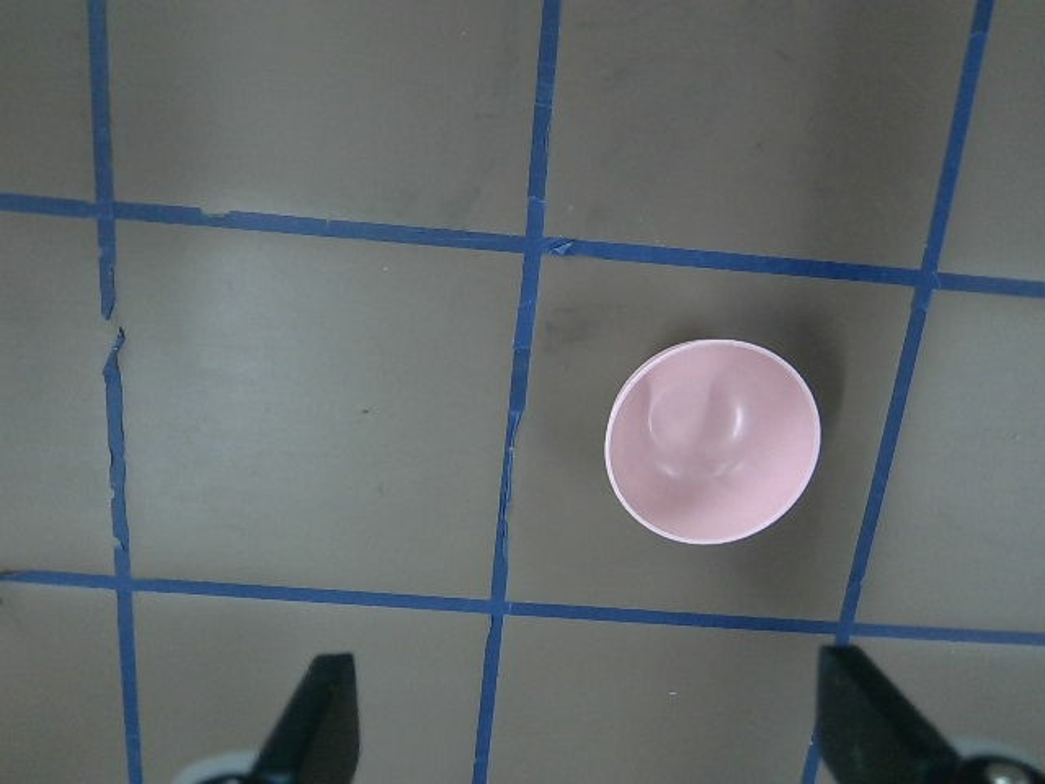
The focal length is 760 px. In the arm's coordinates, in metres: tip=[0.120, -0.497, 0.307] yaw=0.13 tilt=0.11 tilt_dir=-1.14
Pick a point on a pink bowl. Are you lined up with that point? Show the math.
Pink bowl: at (712, 432)
Going straight down, the gripper lands at: (532, 385)
Offset right in the picture ≈ 0.111 m
Offset up in the picture ≈ -0.031 m
Picture right, in the arm's axes = (cos(yaw), sin(yaw)) = (cos(0.13), sin(0.13)) = (0.992, 0.130)
Picture up, in the arm's axes = (-sin(yaw), cos(yaw)) = (-0.130, 0.992)
Move = offset right × picture right + offset up × picture up = 0.111 × (0.992, 0.130) + (-0.031) × (-0.130, 0.992) = (0.114, -0.016) m
Target = tip + move = (0.120, -0.497) + (0.114, -0.016) = (0.234, -0.513) m
Distance to move = √(0.114² + (-0.016)²) = 0.115 m
Lined up (within 0.02 m)? 0.115 ≥ 0.02, so no
